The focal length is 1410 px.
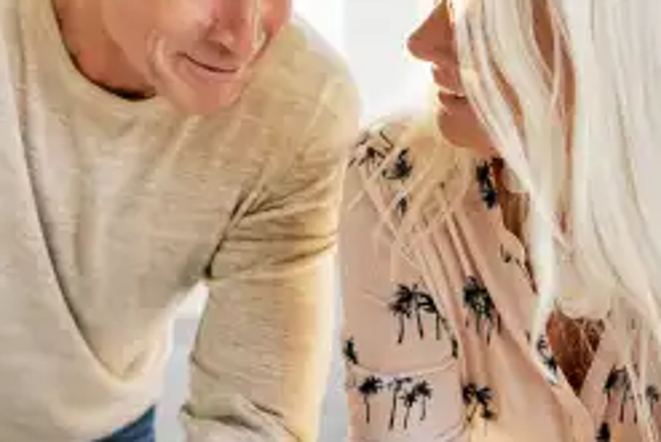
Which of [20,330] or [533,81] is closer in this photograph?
[533,81]

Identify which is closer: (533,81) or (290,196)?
(533,81)

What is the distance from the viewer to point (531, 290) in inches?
47.6

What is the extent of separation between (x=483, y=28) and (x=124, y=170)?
1.26ft

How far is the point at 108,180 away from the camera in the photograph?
51.1 inches

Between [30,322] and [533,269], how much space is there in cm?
48

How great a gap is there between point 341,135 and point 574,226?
29 cm

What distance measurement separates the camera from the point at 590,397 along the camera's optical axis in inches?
47.9

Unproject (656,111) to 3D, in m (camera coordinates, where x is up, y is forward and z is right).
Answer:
(0.08, 1.09, 0.25)

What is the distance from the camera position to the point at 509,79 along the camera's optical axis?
109 cm

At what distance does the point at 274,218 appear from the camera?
128cm

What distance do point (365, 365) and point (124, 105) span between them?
1.09 ft

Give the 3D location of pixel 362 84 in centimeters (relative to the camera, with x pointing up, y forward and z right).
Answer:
(41, 426, 10)

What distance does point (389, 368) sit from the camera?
116cm

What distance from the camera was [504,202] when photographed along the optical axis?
125 centimetres

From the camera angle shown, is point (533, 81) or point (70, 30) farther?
point (70, 30)

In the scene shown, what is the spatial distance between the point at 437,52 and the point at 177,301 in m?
0.40

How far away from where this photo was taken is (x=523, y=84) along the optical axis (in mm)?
1090

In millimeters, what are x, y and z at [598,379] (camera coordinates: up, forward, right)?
(-133, 1213, 225)

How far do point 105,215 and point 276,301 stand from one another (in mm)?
194

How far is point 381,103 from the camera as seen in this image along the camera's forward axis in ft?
14.2
